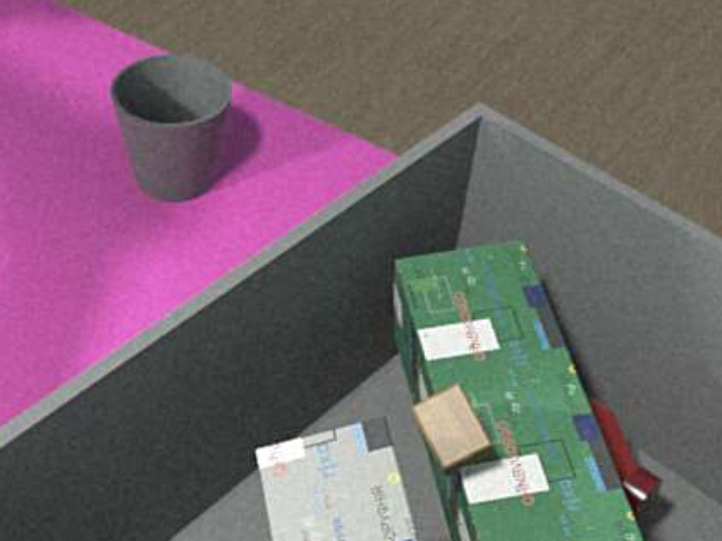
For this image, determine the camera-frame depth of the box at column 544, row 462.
557 mm.
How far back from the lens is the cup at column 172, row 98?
865 mm.
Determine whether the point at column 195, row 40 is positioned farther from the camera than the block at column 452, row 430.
Yes.
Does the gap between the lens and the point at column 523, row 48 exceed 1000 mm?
Yes.
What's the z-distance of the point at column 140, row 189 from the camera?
860 mm.
